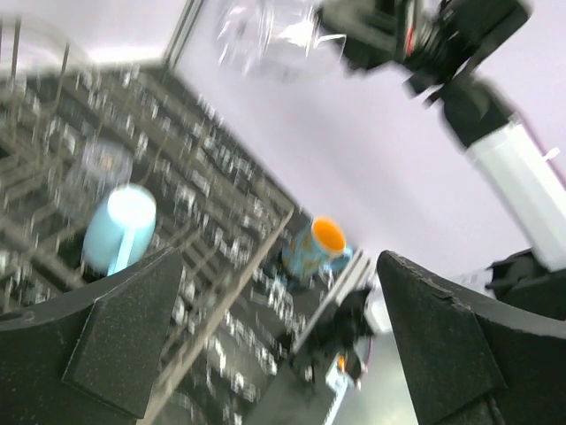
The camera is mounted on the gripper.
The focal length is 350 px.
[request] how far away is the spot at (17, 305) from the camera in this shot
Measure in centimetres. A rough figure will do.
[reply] roughly 43 cm
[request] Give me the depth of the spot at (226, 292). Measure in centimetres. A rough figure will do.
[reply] roughly 62 cm
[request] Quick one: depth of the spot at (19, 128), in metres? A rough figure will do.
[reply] roughly 0.56 m
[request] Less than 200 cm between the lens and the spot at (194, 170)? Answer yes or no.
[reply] yes
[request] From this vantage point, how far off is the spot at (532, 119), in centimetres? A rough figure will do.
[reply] roughly 63 cm
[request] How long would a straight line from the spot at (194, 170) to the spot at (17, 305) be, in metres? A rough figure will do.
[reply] roughly 0.40 m
